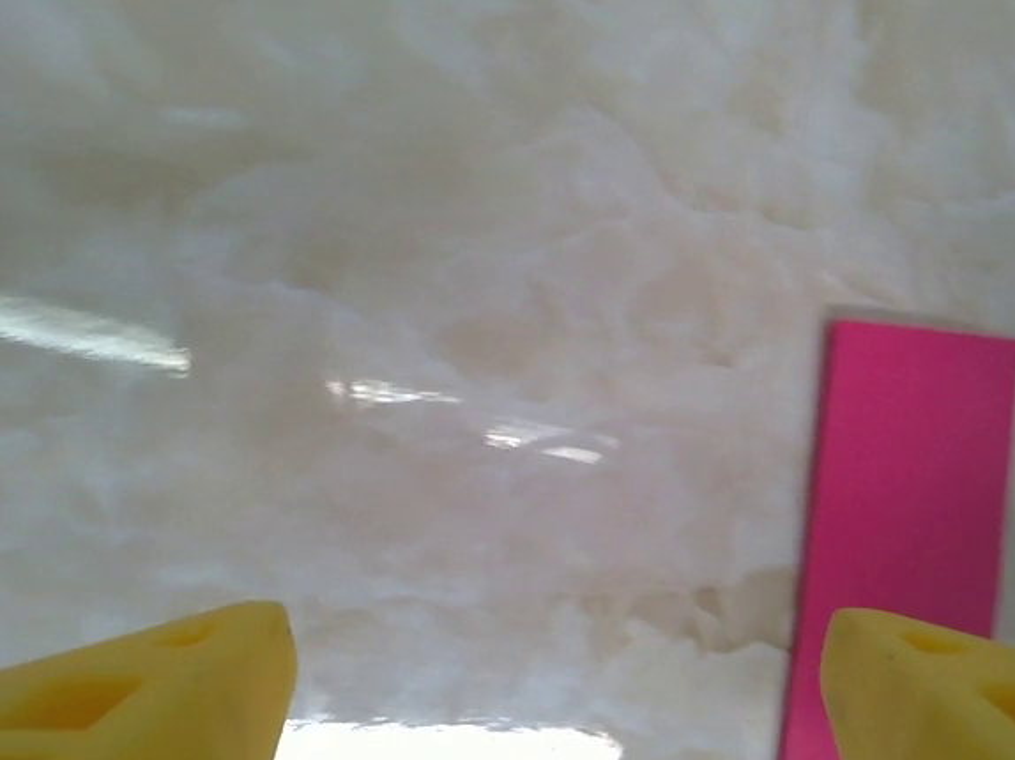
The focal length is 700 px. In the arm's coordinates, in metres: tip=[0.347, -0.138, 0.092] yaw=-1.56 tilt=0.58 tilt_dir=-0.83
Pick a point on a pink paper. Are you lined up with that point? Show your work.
Pink paper: pixel (916, 402)
Spot straight below the gripper: (412, 505)
Offset right in the image ≈ 0.166 m
Offset up in the image ≈ 0.018 m
Image right, in the arm's axes = (cos(yaw), sin(yaw)) = (cos(-1.56), sin(-1.56)) = (0.011, -1.000)
Image up, in the arm's axes = (-sin(yaw), cos(yaw)) = (1.000, 0.011)
Move = offset right × image right + offset up × image up = 0.166 × (0.011, -1.000) + 0.018 × (1.000, 0.011) = (0.020, -0.166) m
Goal = tip + move = (0.347, -0.138) + (0.020, -0.166) = (0.367, -0.304) m
Distance to move = √(0.020² + (-0.166)²) = 0.167 m
Lined up (within 0.02 m)? 0.167 ≥ 0.02, so no
